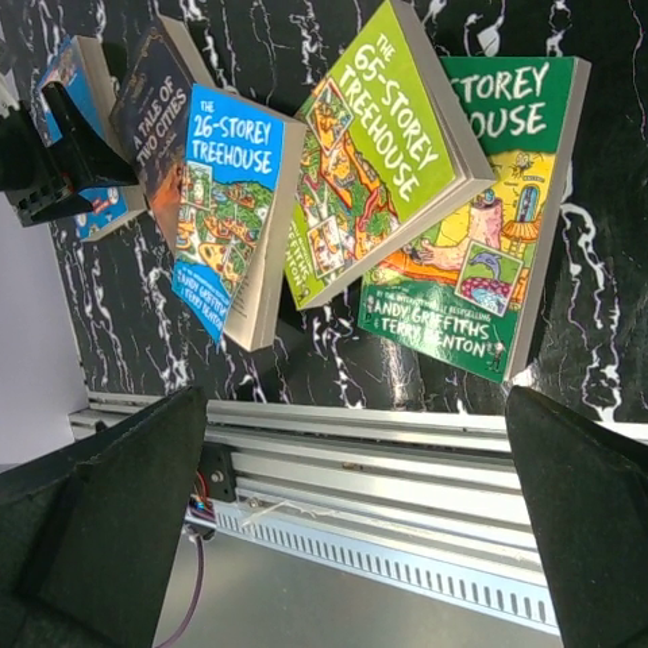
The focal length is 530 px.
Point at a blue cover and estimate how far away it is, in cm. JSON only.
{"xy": [234, 158], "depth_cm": 42.8}
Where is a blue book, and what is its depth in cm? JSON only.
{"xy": [80, 68], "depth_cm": 57.7}
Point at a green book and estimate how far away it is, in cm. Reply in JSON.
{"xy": [392, 158], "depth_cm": 33.3}
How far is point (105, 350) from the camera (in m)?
0.73
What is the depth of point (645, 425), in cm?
32.9
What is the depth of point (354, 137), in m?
0.36
